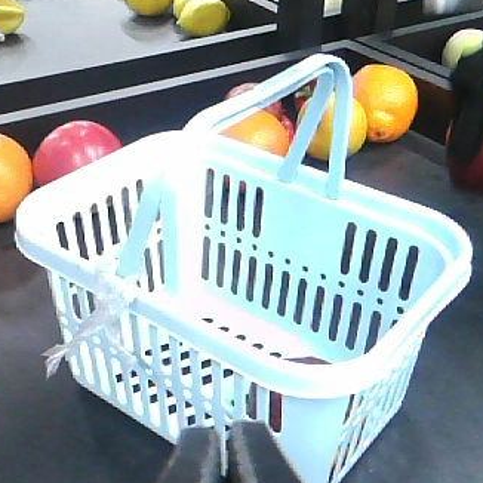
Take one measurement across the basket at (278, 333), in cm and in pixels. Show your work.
Actual span ~ 28.8 cm
Edge pixels: (141, 140), (362, 450)
Span in the image = sqrt((362 - 141)**2 + (450 - 140)**2) = 381 px
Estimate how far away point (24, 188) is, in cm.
74.2
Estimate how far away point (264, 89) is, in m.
0.416
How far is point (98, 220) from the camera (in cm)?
59.1
